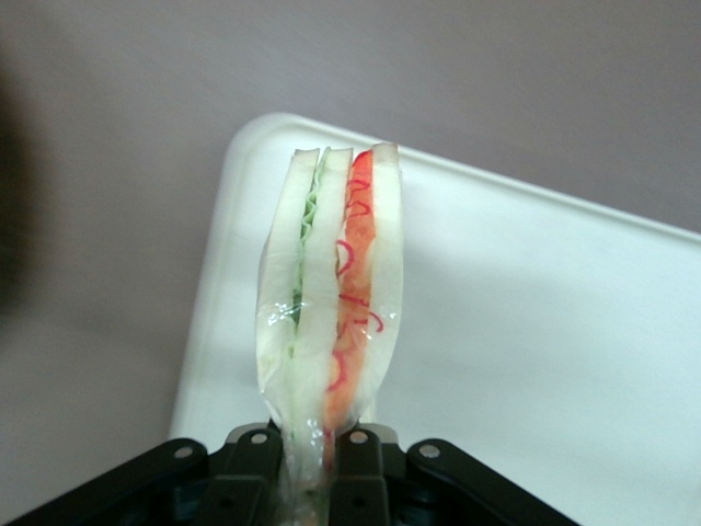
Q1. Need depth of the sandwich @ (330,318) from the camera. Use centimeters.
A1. Maybe 13.5 centimetres.

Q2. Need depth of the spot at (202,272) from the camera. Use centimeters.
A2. Maybe 27.2 centimetres.

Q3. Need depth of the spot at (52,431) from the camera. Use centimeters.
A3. Maybe 29.6 centimetres.

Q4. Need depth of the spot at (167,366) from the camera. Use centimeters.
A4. Maybe 28.6 centimetres.

